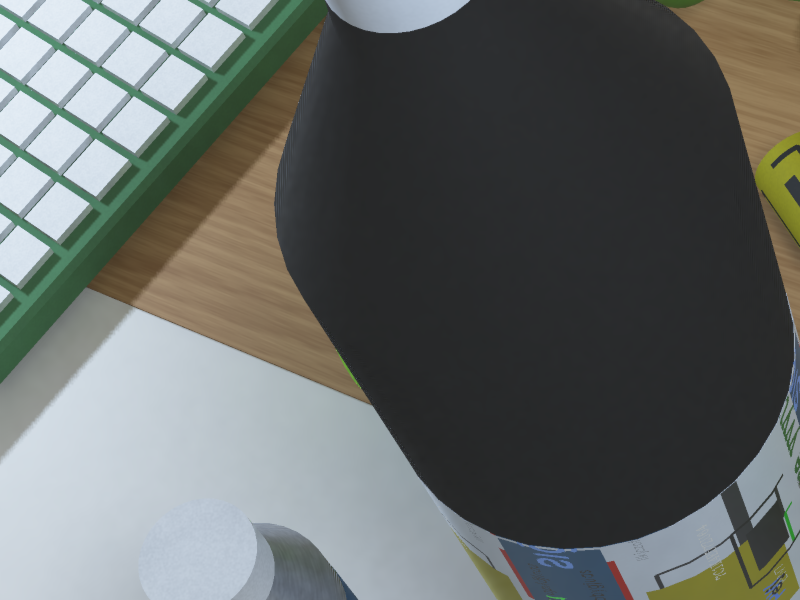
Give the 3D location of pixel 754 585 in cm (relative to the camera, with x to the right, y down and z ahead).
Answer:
(7.8, 6.3, 49.5)

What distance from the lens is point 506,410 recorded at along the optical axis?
40.5 centimetres

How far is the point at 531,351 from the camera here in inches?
15.32

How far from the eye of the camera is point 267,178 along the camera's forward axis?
0.722 meters

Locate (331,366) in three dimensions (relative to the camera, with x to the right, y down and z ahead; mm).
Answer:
(-21, 20, 680)

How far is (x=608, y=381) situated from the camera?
1.314 feet

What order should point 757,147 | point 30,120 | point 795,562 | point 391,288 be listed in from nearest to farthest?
point 391,288 → point 795,562 → point 757,147 → point 30,120

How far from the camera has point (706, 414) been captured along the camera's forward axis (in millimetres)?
428

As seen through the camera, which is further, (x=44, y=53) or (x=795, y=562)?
(x=44, y=53)

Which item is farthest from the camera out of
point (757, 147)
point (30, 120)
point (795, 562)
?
point (30, 120)

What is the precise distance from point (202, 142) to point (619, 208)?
14.30 inches

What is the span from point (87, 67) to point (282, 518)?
18.1 centimetres

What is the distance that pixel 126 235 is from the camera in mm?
722

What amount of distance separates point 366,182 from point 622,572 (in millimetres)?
128

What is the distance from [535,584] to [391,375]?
96 mm

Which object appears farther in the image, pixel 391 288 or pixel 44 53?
pixel 44 53

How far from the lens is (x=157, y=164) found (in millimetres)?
720

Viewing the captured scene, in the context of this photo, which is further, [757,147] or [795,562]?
[757,147]

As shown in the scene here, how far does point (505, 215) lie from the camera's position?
1.232ft

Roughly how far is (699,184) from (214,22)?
371 millimetres

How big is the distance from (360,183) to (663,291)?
0.185 ft

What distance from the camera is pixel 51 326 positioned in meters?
0.718

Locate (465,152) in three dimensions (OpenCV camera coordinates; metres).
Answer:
(0.011, -0.024, 0.369)
